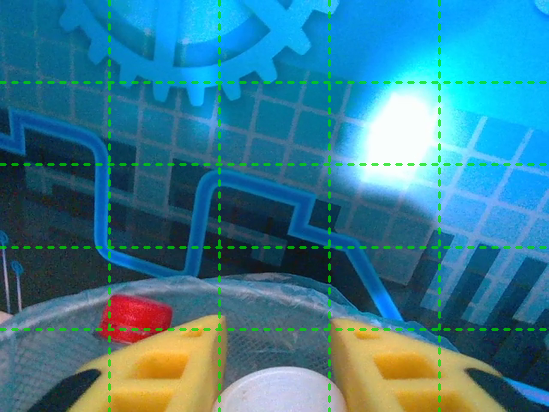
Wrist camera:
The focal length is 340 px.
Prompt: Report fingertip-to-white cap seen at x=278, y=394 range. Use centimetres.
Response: 2.0 centimetres

